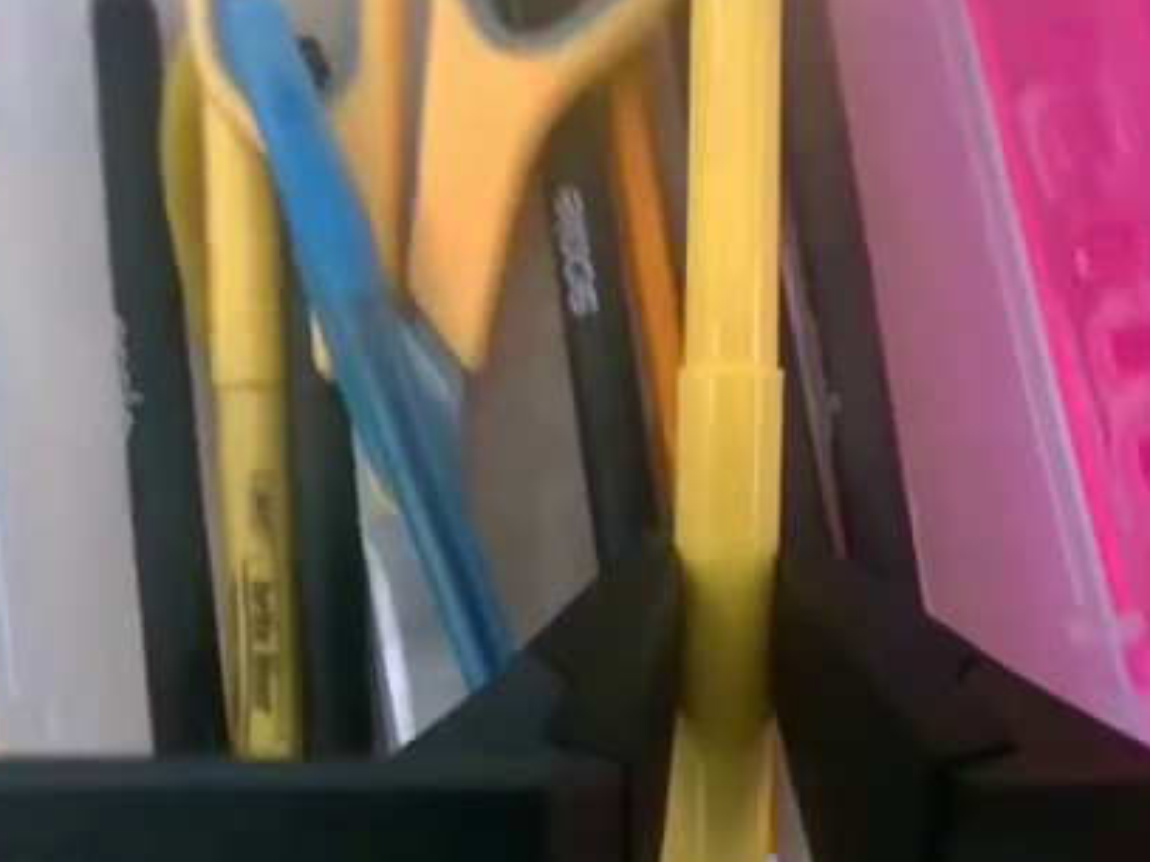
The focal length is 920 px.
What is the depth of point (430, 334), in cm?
13.0
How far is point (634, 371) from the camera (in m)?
0.14
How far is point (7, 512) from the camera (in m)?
0.15
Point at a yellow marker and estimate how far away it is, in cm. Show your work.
Location: (727, 521)
Endpoints: (681, 433), (777, 437)
Size in pixels = sqrt((777 - 681)^2 + (437 - 433)^2) = 96 px
Physical size: about 1.0 cm
Distance from the camera = focal length * physical size / size in pixels = 920 * 1.0 / 96 = 9.6 cm
